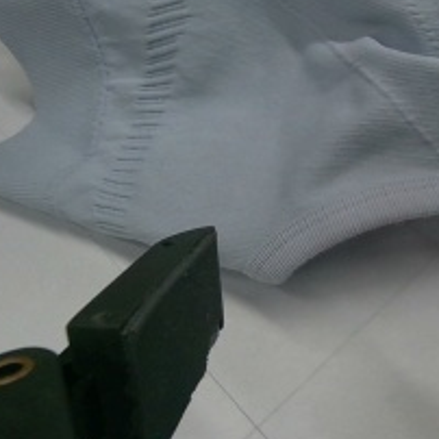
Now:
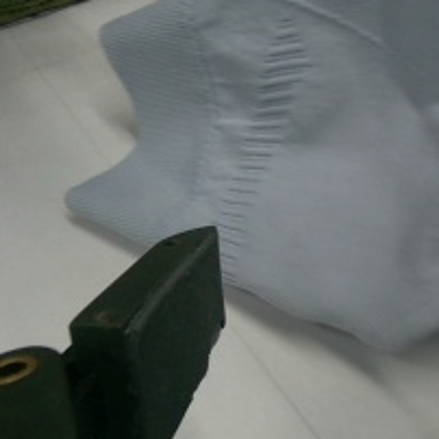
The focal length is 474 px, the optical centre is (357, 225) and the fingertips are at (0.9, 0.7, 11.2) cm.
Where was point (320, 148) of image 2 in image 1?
[209, 99]
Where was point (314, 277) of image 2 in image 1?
[200, 219]
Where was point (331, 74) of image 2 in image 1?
[212, 24]
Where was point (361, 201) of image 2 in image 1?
[248, 144]
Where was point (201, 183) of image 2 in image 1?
[95, 145]
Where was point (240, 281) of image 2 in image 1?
[129, 232]
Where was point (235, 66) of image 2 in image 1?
[119, 23]
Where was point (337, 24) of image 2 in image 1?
out of view
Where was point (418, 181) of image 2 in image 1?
[299, 119]
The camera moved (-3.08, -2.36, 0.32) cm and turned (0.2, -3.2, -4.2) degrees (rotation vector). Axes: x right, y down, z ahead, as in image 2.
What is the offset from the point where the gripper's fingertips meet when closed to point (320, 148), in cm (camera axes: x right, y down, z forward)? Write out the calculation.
In image 1: (209, 99)
Lens distortion: small
With the camera's turn undone = (209, 99) rotated by (-0.2, 3.2, 4.2) degrees = (247, 93)
Shift in x = 247 - 320 = -73 px
Pixels from centre = 247 - 357 = -110 px
Depth = (focal length * move right - pixels from centre * move ahead) / shift = (474 * (-3.08) - (-110) * 0.32) / (-73) = (-1459.92 - (-35.2)) / (-73) = -1424.72 / (-73) = 19.5 cm
Right of the camera = (x - centre x) * depth / focal length = (320 - 357) * 19.5 / 474 = -1.5 cm
Down from the camera = (y - centre y) * depth / focal length = (148 - 225) * 19.5 / 474 = -3.2 cm
From the fingertips = (right, down, depth) - fingertips = (-1.5, -3.2, 19.5) - (0.9, 0.7, 11.2) = (-2.4, -3.9, 8.3) cm
Would closing now pinch that exact spot? no
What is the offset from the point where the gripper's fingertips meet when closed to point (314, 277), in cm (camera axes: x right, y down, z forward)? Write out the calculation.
In image 1: (200, 219)
Lens distortion: small
With the camera's turn undone = (200, 219) rotated by (-0.2, 3.2, 4.2) degrees = (230, 210)
Shift in x = 230 - 314 = -84 px
Pixels from centre = 230 - 357 = -127 px
Depth = (focal length * move right - pixels from centre * move ahead) / shift = (474 * (-3.08) - (-127) * 0.32) / (-84) = (-1459.92 - (-40.64)) / (-84) = -1419.28 / (-84) = 16.9 cm
Right of the camera = (x - centre x) * depth / focal length = (314 - 357) * 16.9 / 474 = -1.5 cm
Down from the camera = (y - centre y) * depth / focal length = (277 - 225) * 16.9 / 474 = 1.9 cm
From the fingertips = (right, down, depth) - fingertips = (-1.5, 1.9, 16.9) - (0.9, 0.7, 11.2) = (-2.4, 1.2, 5.7) cm
Would closing now pinch that exact spot? no
